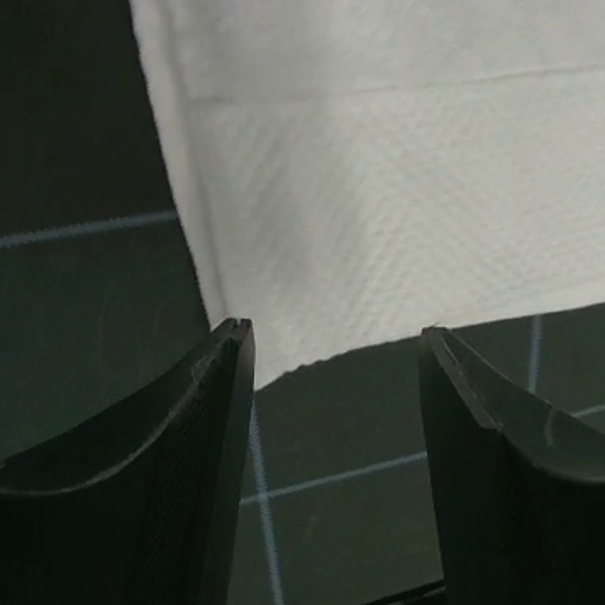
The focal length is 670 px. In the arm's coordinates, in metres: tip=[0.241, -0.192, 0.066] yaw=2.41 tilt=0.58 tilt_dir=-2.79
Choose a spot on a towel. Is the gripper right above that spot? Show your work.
Towel: pixel (478, 87)
Going straight down, the gripper lands at: (288, 267)
Gap right in the picture ≈ 0.051 m
Gap up in the picture ≈ 0.050 m
Picture right, in the arm's axes = (cos(yaw), sin(yaw)) = (cos(2.41), sin(2.41)) = (-0.744, 0.668)
Picture up, in the arm's axes = (-sin(yaw), cos(yaw)) = (-0.668, -0.744)
Move = gap right × picture right + gap up × picture up = 0.051 × (-0.744, 0.668) + 0.050 × (-0.668, -0.744) = (-0.071, -0.003) m
New position = tip + move = (0.241, -0.192) + (-0.071, -0.003) = (0.170, -0.195) m
Distance to move = √((-0.071)² + (-0.003)²) = 0.071 m
Lined up (within 0.02 m)? 0.071 ≥ 0.02, so no
